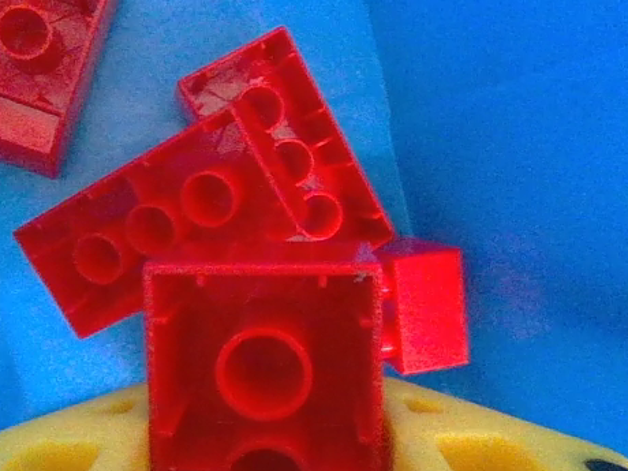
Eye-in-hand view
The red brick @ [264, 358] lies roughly 0.020 m from the fingertips.
